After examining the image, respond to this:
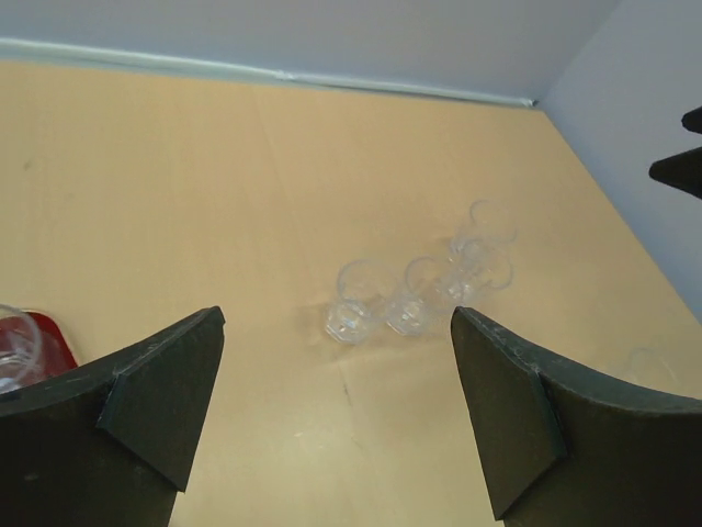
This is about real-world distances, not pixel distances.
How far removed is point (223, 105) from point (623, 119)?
672 mm

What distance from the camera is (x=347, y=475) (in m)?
0.358

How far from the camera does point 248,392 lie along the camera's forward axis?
1.203 ft

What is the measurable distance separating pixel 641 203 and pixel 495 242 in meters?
0.338

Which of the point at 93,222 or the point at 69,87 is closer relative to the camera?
the point at 93,222

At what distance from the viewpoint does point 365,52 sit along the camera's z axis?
2.144 ft

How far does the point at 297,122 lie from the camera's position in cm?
57.6

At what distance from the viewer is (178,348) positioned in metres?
0.113

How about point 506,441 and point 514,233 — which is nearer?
point 506,441

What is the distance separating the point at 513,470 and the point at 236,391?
306mm

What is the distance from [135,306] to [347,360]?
197 mm

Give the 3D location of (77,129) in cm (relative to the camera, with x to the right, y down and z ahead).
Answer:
(-29.3, -14.9, 44.9)

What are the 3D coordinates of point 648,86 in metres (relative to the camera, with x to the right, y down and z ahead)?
(0.489, -0.304, 0.704)

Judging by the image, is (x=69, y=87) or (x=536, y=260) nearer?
(x=69, y=87)

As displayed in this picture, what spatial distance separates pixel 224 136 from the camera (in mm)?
516

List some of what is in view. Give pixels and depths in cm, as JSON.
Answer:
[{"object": "row mid-table", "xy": [416, 298], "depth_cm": 48.5}]

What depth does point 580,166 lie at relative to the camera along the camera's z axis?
0.789 m

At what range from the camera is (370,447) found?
0.378 m
